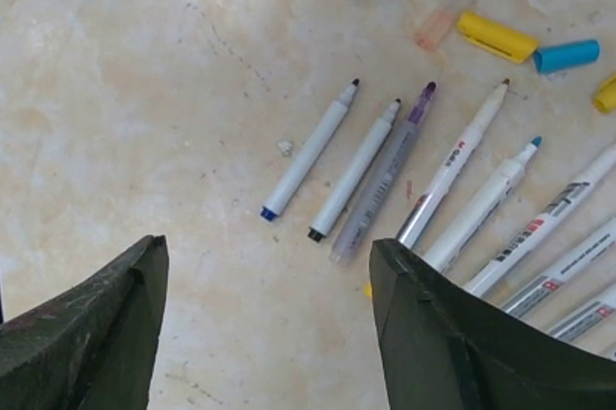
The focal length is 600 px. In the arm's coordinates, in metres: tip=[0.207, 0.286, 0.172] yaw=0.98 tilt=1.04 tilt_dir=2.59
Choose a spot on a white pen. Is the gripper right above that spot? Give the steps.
White pen: at (311, 150)
Spot straight below the gripper: (291, 257)
Gap right in the picture ≈ 0.010 m
Gap up in the picture ≈ 0.055 m
Picture right, in the arm's axes = (cos(yaw), sin(yaw)) = (cos(0.98), sin(0.98)) = (0.557, 0.830)
Picture up, in the arm's axes = (-sin(yaw), cos(yaw)) = (-0.830, 0.557)
Move = gap right × picture right + gap up × picture up = 0.010 × (0.557, 0.830) + 0.055 × (-0.830, 0.557) = (-0.040, 0.039) m
Target = tip + move = (0.207, 0.286) + (-0.040, 0.039) = (0.167, 0.325) m
Length of the move = √((-0.040)² + 0.039²) = 0.056 m
Lined up (within 0.02 m)? 0.056 ≥ 0.02, so no
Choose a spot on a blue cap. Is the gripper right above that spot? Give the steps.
Blue cap: at (555, 58)
Spot straight below the gripper: (291, 257)
Gap right in the picture ≈ 0.134 m
Gap up in the picture ≈ 0.100 m
Picture right, in the arm's axes = (cos(yaw), sin(yaw)) = (cos(0.98), sin(0.98)) = (0.557, 0.830)
Picture up, in the arm's axes = (-sin(yaw), cos(yaw)) = (-0.830, 0.557)
Move = gap right × picture right + gap up × picture up = 0.134 × (0.557, 0.830) + 0.100 × (-0.830, 0.557) = (-0.008, 0.167) m
Target = tip + move = (0.207, 0.286) + (-0.008, 0.167) = (0.199, 0.453) m
Length of the move = √((-0.008)² + 0.167²) = 0.167 m
Lined up (within 0.02 m)? 0.167 ≥ 0.02, so no
